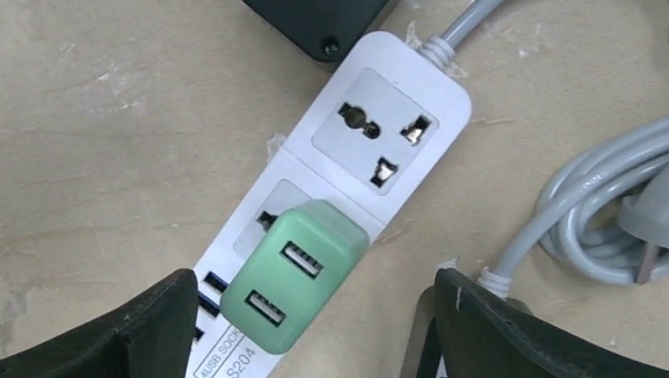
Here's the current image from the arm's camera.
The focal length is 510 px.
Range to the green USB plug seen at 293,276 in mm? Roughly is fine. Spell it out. One hundred forty millimetres.
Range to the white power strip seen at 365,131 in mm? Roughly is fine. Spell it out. One hundred eighty-three millimetres.
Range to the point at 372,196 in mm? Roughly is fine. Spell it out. One hundred eighty-four millimetres.
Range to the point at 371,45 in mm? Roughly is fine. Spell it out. One hundred eighty millimetres.
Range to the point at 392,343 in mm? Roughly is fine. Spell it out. Two hundred nineteen millimetres.
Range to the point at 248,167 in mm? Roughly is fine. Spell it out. Two hundred seventeen millimetres.
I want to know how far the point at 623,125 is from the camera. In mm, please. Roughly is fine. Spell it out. Two hundred eight millimetres.
